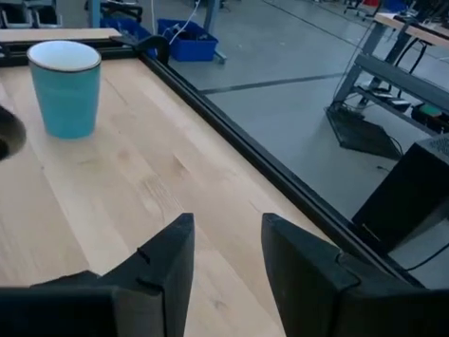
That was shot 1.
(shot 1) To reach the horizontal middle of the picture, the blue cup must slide right.
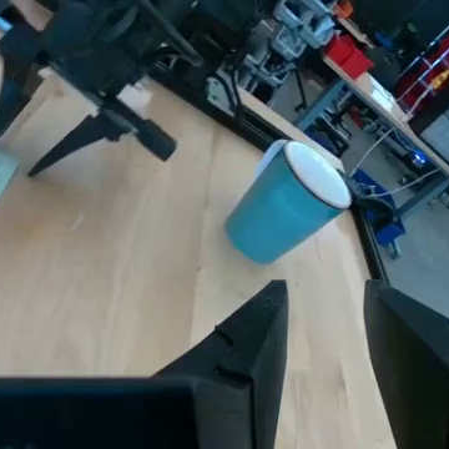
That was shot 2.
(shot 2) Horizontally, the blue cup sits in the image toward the right.
